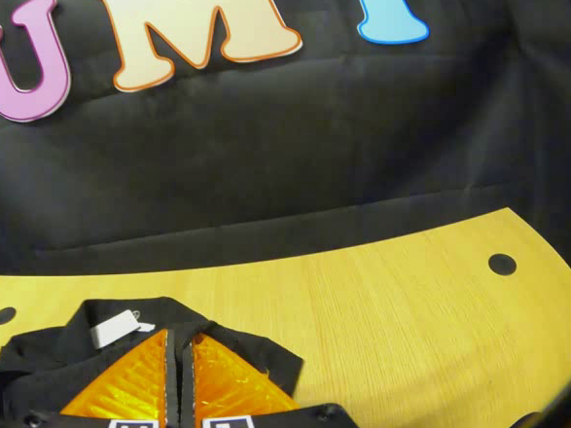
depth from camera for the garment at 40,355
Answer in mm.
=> 296
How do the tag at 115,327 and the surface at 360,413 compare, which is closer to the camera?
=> surface at 360,413
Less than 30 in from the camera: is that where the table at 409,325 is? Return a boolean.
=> True
